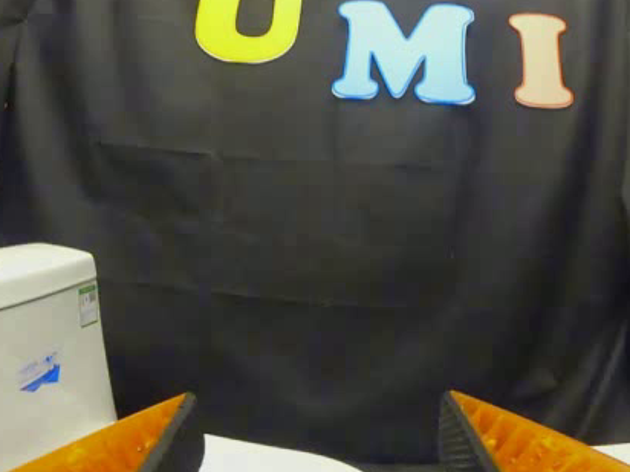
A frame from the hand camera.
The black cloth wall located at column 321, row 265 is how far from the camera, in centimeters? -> 120.8 centimeters
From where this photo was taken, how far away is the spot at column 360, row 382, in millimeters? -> 1267 millimeters
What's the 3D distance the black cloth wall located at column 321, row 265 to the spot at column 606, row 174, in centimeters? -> 74.4 centimeters
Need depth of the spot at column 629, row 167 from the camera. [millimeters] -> 978 millimeters
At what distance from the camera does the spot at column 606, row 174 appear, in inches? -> 40.6 inches
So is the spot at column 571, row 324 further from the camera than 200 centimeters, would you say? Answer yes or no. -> No
